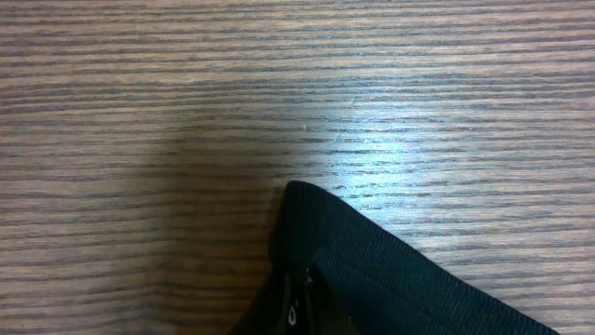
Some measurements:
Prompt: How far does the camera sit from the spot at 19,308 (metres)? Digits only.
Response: 0.099

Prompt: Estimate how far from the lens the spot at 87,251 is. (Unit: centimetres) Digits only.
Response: 10.1

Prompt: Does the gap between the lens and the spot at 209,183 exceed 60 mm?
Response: yes

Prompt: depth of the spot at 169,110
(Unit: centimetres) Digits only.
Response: 10.4

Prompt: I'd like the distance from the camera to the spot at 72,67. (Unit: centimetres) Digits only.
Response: 10.4

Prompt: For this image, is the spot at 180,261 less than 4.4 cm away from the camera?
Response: no

